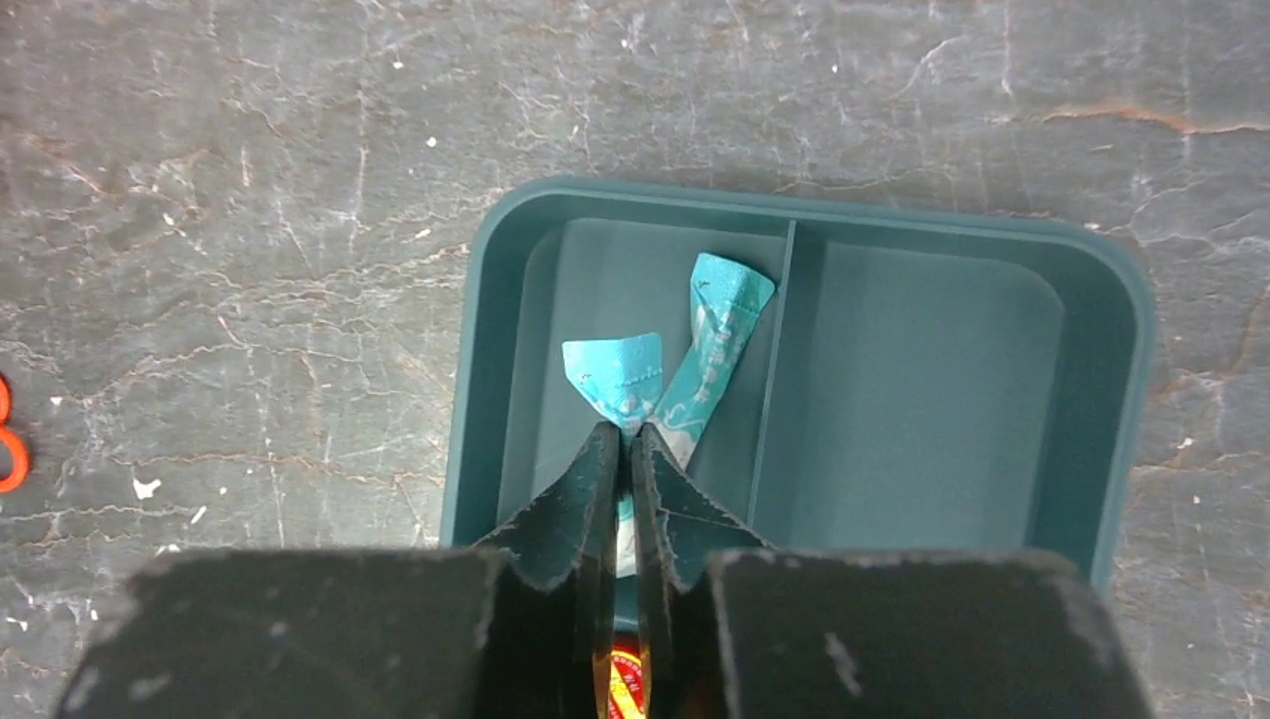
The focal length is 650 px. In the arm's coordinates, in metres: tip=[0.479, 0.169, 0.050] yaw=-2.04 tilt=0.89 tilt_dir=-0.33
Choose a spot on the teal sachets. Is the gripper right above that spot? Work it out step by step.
Teal sachets: pixel (719, 343)
Where the gripper would land: (647, 419)
Error right in the picture: about 0.020 m
Error up in the picture: about 0.022 m
Picture right, in the arm's axes = (cos(yaw), sin(yaw)) = (cos(-2.04), sin(-2.04)) = (-0.452, -0.892)
Picture up, in the arm's axes = (-sin(yaw), cos(yaw)) = (0.892, -0.452)
Move = error right * picture right + error up * picture up = 0.020 * (-0.452, -0.892) + 0.022 * (0.892, -0.452) = (0.011, -0.028) m
Goal = tip + move = (0.479, 0.169) + (0.011, -0.028) = (0.490, 0.141) m
Distance to move = sqrt(0.011^2 + (-0.028)^2) = 0.030 m
Lined up (within 0.02 m)? 0.030 >= 0.02, so no
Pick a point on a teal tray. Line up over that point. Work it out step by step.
Teal tray: pixel (959, 240)
Where the gripper would land: (647, 419)
Error right in the picture: about 0.076 m
Error up in the picture: about 0.045 m
Picture right, in the arm's axes = (cos(yaw), sin(yaw)) = (cos(-2.04), sin(-2.04)) = (-0.452, -0.892)
Picture up, in the arm's axes = (-sin(yaw), cos(yaw)) = (0.892, -0.452)
Move = error right * picture right + error up * picture up = 0.076 * (-0.452, -0.892) + 0.045 * (0.892, -0.452) = (0.006, -0.088) m
Goal = tip + move = (0.479, 0.169) + (0.006, -0.088) = (0.485, 0.081) m
Distance to move = sqrt(0.006^2 + (-0.088)^2) = 0.088 m
Lined up already (within 0.02 m)? 0.088 >= 0.02, so no
